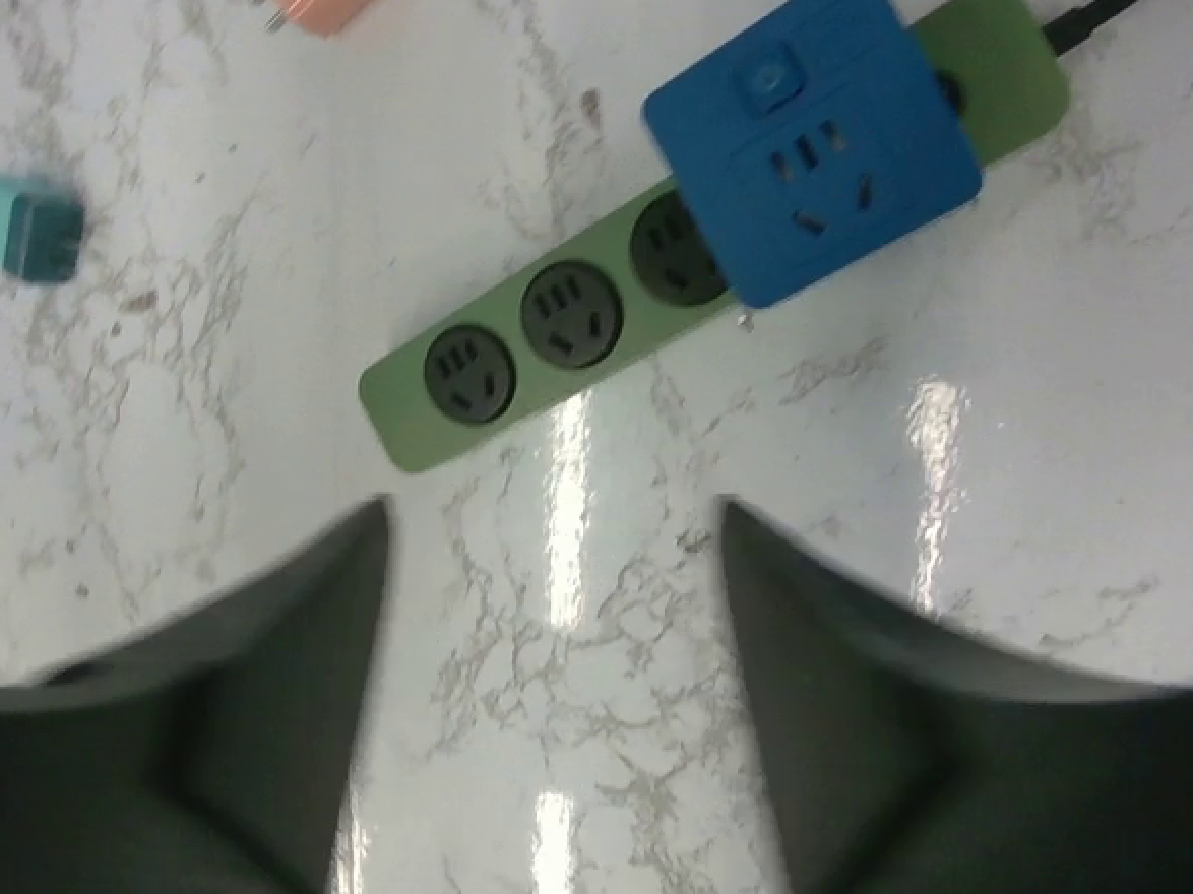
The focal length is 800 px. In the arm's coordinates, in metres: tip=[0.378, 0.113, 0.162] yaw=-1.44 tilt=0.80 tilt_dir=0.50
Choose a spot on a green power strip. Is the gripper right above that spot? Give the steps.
Green power strip: at (988, 51)
Spot straight below the gripper: (703, 412)
Gap right in the picture ~ 0.083 m
Gap up in the picture ~ 0.107 m
Picture right, in the arm's axes = (cos(yaw), sin(yaw)) = (cos(-1.44), sin(-1.44)) = (0.130, -0.991)
Picture up, in the arm's axes = (-sin(yaw), cos(yaw)) = (0.991, 0.130)
Move = gap right * picture right + gap up * picture up = 0.083 * (0.130, -0.991) + 0.107 * (0.991, 0.130) = (0.117, -0.068) m
Target = tip + move = (0.378, 0.113) + (0.117, -0.068) = (0.495, 0.045) m
Distance to move = sqrt(0.117**2 + (-0.068)**2) = 0.135 m
Lined up (within 0.02 m)? 0.135 >= 0.02, so no
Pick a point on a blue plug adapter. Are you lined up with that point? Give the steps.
Blue plug adapter: at (813, 141)
Spot straight below the gripper: (703, 412)
Gap right in the picture ~ 0.041 m
Gap up in the picture ~ 0.075 m
Picture right, in the arm's axes = (cos(yaw), sin(yaw)) = (cos(-1.44), sin(-1.44)) = (0.130, -0.991)
Picture up, in the arm's axes = (-sin(yaw), cos(yaw)) = (0.991, 0.130)
Move = gap right * picture right + gap up * picture up = 0.041 * (0.130, -0.991) + 0.075 * (0.991, 0.130) = (0.080, -0.031) m
Target = tip + move = (0.378, 0.113) + (0.080, -0.031) = (0.458, 0.082) m
Distance to move = sqrt(0.080**2 + (-0.031)**2) = 0.086 m
Lined up (within 0.02 m)? 0.086 >= 0.02, so no
